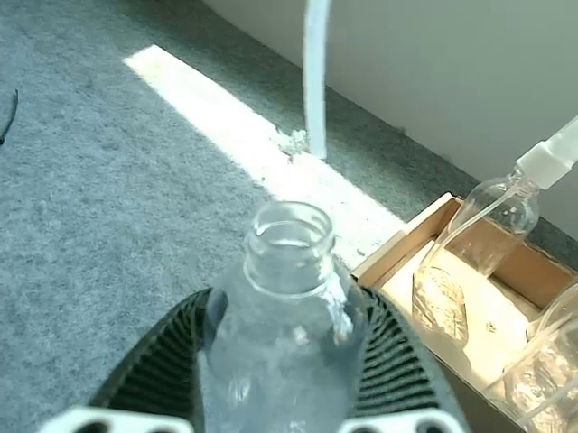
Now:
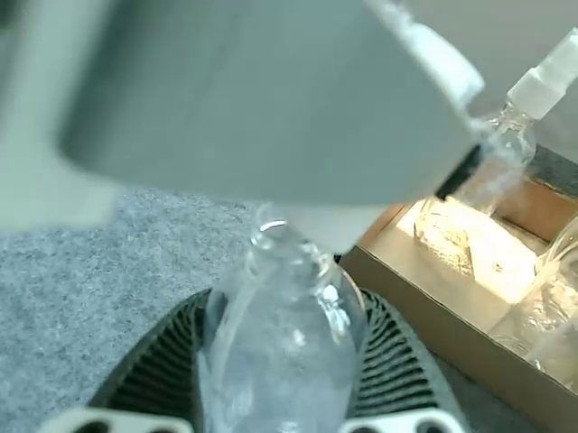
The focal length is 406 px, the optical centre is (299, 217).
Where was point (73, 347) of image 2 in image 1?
[63, 360]
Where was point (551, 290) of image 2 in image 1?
[542, 358]
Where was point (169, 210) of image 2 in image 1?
[175, 231]
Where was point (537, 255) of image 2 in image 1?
[529, 320]
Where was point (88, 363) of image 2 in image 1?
[77, 379]
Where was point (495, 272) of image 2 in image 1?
[488, 332]
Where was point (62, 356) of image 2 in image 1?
[51, 368]
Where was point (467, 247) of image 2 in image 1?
[462, 304]
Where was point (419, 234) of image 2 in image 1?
[417, 285]
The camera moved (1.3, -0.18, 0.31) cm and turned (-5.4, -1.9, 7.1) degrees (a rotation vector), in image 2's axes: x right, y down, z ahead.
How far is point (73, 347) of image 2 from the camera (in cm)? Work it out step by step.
In image 1: (63, 360)
Lens distortion: small
With the camera's turn undone = (63, 360) rotated by (5.4, 1.9, -7.1) degrees = (104, 342)
Disparity in x = 104 - 73 = 31 px
Pixels from centre = 104 - 299 = -195 px
Depth = (focal length * move right - pixels from centre * move ahead) / disparity = (406 * 1.3 - (-195) * 0.31) / 31 = (527.8 - (-60.45)) / 31 = 588.25 / 31 = 19.0 cm
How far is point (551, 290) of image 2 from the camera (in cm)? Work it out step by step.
In image 1: (542, 358)
Lens distortion: small
With the camera's turn undone = (542, 358) rotated by (5.4, 1.9, -7.1) degrees = (568, 287)
Disparity in x = 568 - 551 = 17 px
Pixels from centre = 568 - 299 = 269 px
Depth = (focal length * move right - pixels from centre * move ahead) / disparity = (406 * 1.3 - 269 * 0.31) / 17 = (527.8 - 83.39) / 17 = 444.41 / 17 = 26.1 cm
